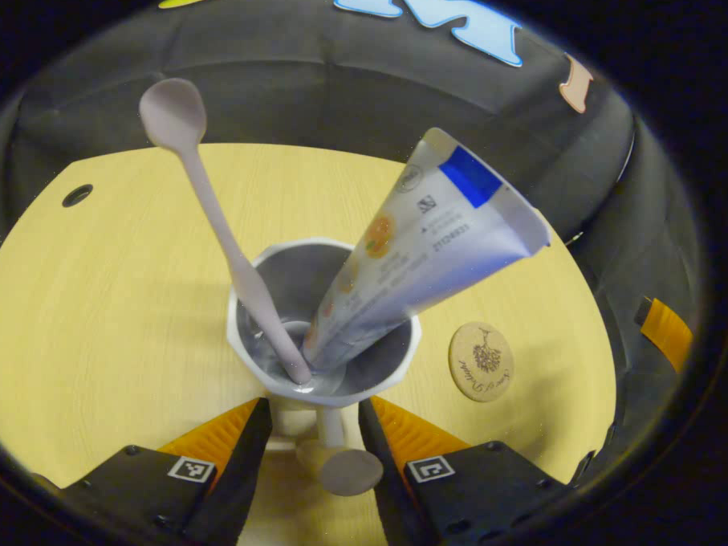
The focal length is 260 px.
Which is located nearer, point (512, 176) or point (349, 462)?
point (349, 462)

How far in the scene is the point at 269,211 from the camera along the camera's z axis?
28.8 cm

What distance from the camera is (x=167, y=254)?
0.21 meters

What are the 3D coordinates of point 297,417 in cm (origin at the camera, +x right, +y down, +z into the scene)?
(-4.6, 12.6, 16.3)

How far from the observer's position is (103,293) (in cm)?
15.3

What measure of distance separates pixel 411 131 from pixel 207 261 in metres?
0.49

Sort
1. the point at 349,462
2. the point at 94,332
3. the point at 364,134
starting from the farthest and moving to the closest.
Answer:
the point at 364,134, the point at 94,332, the point at 349,462

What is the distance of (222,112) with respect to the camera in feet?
1.17

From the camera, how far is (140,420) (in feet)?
0.35

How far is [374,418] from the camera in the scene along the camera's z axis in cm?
11.0

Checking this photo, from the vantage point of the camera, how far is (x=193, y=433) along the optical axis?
0.07 m

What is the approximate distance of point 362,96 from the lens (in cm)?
38.9

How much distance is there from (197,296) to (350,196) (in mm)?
256

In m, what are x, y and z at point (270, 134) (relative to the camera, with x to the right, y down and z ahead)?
(-0.173, -0.326, 0.429)

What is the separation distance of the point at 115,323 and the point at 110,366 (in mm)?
48

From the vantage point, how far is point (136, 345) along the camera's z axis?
14.3cm

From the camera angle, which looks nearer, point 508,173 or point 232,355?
point 232,355

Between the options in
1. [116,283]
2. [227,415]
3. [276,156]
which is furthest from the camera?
[276,156]

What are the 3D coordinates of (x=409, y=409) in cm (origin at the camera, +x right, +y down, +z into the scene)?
(4.7, 13.5, 19.6)

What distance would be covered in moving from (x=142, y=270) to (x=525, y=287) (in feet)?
1.73

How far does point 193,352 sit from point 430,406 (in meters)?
0.22

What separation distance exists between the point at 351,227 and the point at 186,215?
20.4 cm

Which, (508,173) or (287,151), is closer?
(287,151)
